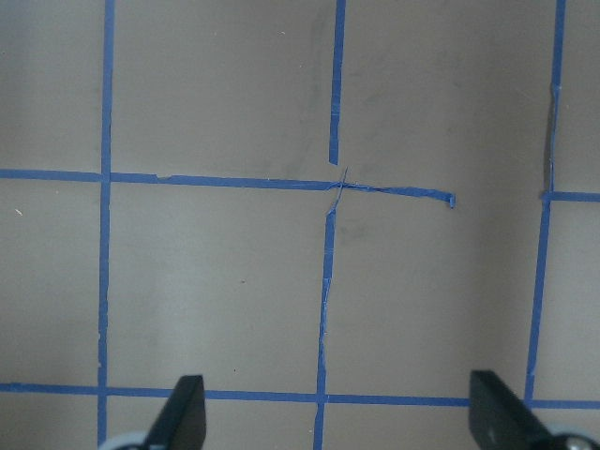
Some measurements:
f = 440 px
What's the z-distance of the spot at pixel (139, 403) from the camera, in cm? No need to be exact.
49
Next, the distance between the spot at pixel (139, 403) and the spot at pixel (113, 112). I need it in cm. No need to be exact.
32
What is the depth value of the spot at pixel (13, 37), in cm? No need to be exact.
46
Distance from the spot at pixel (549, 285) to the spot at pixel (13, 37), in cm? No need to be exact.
64
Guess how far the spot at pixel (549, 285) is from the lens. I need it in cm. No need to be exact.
49
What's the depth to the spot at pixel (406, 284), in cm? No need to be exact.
49
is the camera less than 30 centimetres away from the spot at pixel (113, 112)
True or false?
false
